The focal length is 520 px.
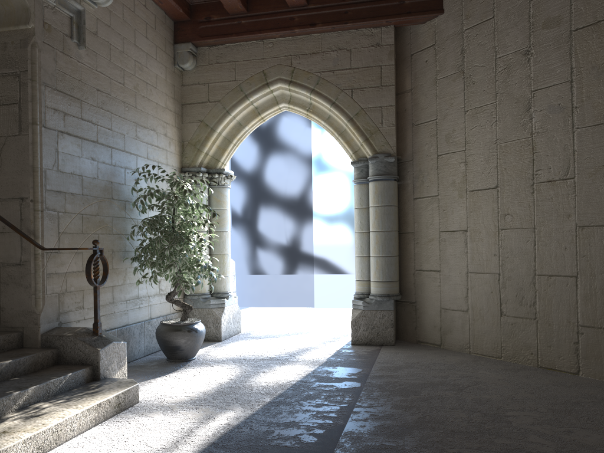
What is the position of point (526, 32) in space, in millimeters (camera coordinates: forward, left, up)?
(3886, -1669, 1626)

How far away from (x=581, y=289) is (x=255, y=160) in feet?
15.0

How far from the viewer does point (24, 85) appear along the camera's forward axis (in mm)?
3302

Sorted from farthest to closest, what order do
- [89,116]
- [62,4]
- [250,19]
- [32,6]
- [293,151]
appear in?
[293,151]
[250,19]
[89,116]
[62,4]
[32,6]

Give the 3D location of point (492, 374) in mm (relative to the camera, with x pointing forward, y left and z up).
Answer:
(3672, -1341, -867)

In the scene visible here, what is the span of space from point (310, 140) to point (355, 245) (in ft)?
7.61

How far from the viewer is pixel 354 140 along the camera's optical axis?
5.01 metres

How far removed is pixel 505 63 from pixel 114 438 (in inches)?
147

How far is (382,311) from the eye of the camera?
15.7ft

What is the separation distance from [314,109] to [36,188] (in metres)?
2.75

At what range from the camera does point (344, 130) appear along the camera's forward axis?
505 centimetres

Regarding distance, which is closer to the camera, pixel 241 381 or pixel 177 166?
pixel 241 381

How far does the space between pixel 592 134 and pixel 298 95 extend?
104 inches

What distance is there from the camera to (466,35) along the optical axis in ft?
14.3

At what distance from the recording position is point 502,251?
13.4 ft

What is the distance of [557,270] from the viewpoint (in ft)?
12.1

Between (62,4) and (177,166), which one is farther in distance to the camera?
(177,166)

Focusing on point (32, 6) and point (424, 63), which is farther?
point (424, 63)

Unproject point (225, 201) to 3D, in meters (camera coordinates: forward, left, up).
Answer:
(5.38, 0.79, 0.51)

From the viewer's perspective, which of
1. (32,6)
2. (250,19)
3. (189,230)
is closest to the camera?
(32,6)

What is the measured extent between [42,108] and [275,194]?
3882 millimetres

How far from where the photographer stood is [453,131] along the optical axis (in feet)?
14.7

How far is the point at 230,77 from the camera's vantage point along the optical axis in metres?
5.15
